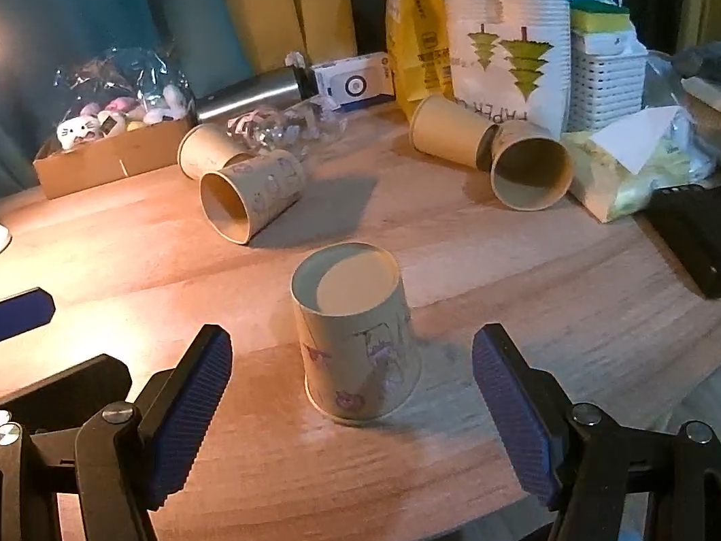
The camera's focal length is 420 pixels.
> how wide the tan paper cup at column 359, row 350 is?
Maybe 5.5 cm.
> Which of the two, the yellow bag or the tan paper cup at column 359, row 350, is further from the camera?
The yellow bag is farther.
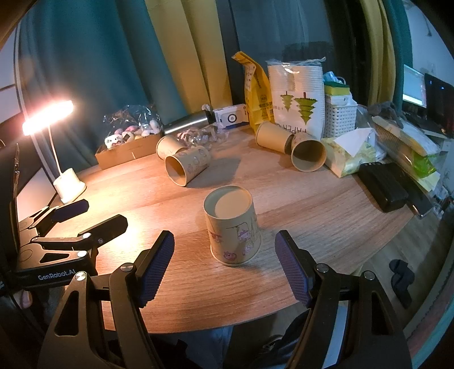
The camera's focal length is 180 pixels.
> Which of the two, the cardboard box at column 141, row 148 or the yellow bag at column 257, row 91, is further from the camera?
The cardboard box is farther.
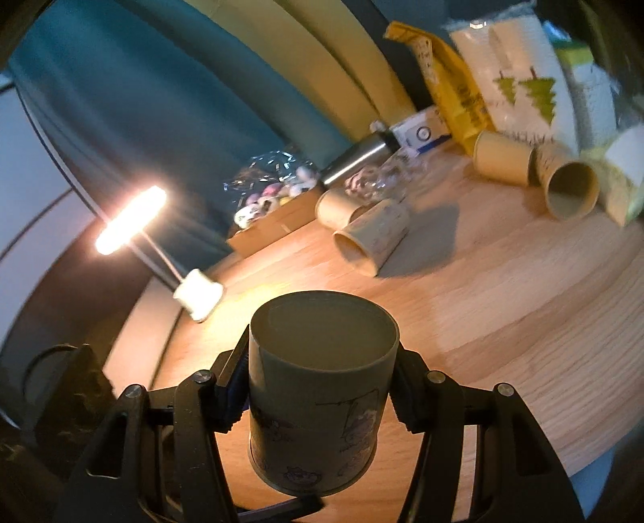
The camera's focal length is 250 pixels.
> Which of the two, the tan paper cup at column 372, row 237 or the desk lamp, is further from the camera?
The desk lamp is farther.
